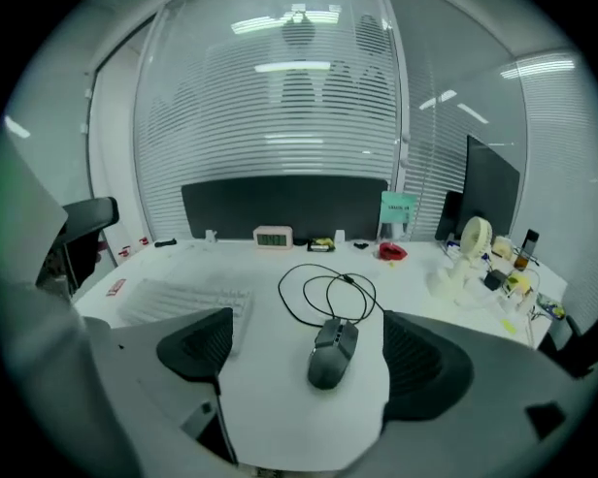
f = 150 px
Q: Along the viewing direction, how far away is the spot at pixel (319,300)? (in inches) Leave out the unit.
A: 12.6
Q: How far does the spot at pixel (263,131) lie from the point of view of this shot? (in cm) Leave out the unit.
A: 47.3
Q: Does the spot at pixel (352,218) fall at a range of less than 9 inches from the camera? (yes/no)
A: no
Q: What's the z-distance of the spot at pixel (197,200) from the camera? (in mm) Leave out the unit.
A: 535
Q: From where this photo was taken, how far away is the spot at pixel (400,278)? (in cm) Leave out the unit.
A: 36.1
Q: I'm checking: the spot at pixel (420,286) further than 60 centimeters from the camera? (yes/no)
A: no
